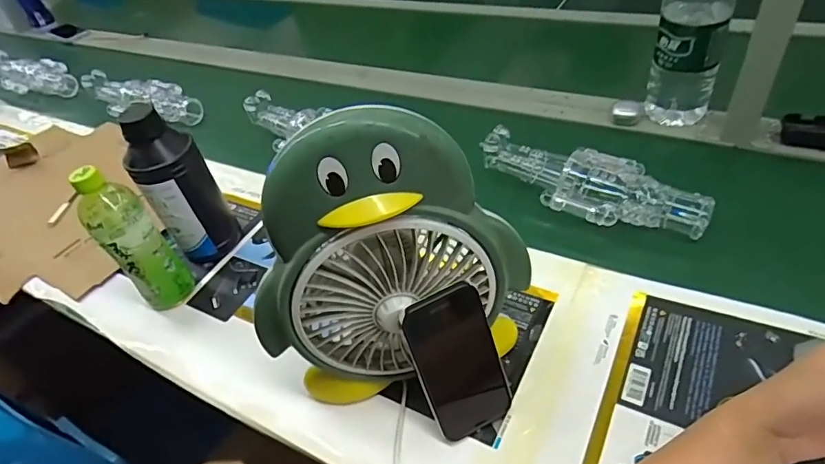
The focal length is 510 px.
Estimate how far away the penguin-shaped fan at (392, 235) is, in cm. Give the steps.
Edges: (253, 322), (471, 175)
Real size ≈ 23.9 cm
Apparent size = √((471 − 253)² + (322 − 175)²) = 263 px
Distance = focal length × real size / apparent size = 510 × 23.9 / 263 = 46.3 cm
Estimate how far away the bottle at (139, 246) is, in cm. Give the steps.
Edges: (75, 169), (185, 300)
Real size ≈ 20.9 cm
Apparent size = √((185 − 75)² + (300 − 169)²) = 171 px
Distance = focal length × real size / apparent size = 510 × 20.9 / 171 = 62.3 cm
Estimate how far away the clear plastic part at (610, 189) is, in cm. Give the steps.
Edges: (484, 158), (711, 218)
Real size ≈ 31.8 cm
Apparent size = √((711 − 484)² + (218 − 158)²) = 235 px
Distance = focal length × real size / apparent size = 510 × 31.8 / 235 = 69.0 cm
